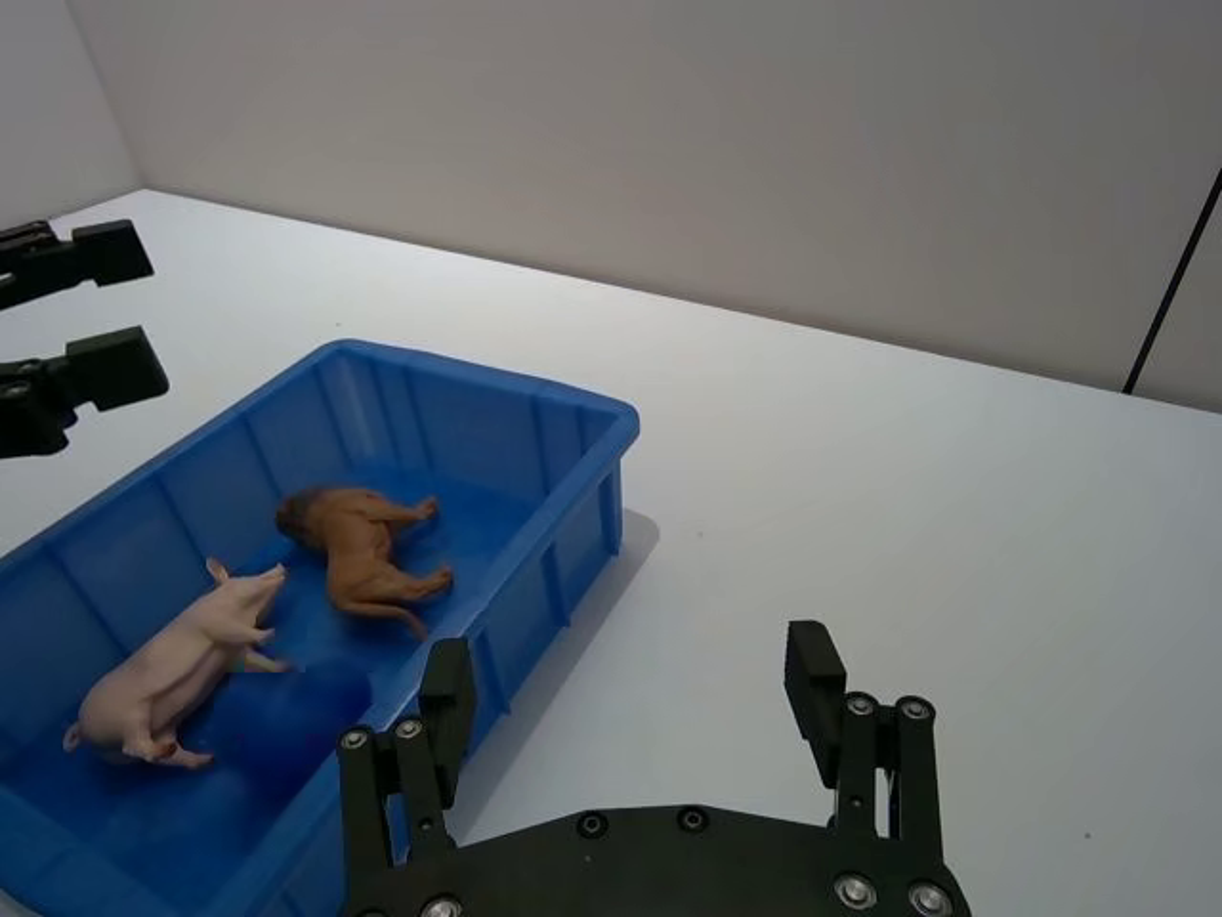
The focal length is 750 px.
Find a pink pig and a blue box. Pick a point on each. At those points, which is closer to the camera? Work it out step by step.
Pink pig: pixel (134, 711), depth ≈ 26.4 cm
Blue box: pixel (520, 453), depth ≈ 36.8 cm
Comparison: 26.4 < 36.8
Answer: pink pig
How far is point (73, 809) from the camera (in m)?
0.27
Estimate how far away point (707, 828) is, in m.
0.11
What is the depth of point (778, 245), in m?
0.50
